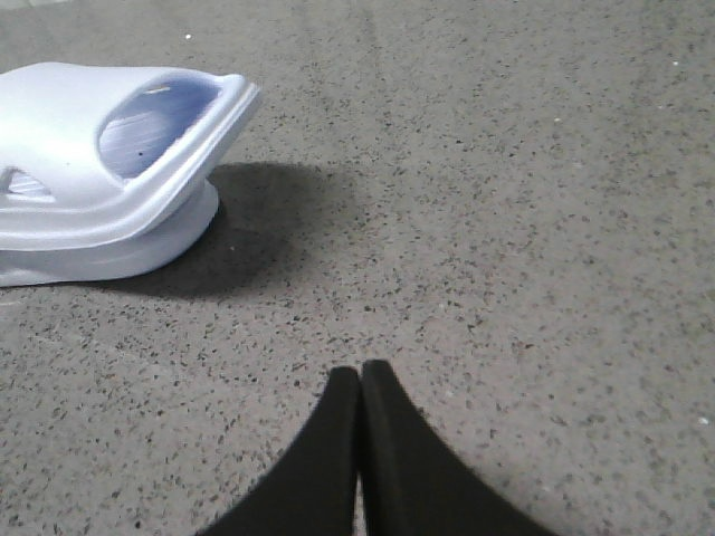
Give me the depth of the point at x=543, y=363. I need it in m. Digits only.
0.197
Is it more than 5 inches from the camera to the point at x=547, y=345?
Yes.
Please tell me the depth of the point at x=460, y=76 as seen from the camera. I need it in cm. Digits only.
34.5
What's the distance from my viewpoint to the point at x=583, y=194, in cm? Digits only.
25.1
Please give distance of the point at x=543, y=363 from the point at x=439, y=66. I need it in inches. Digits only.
9.1
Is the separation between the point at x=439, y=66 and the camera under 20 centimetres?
No.
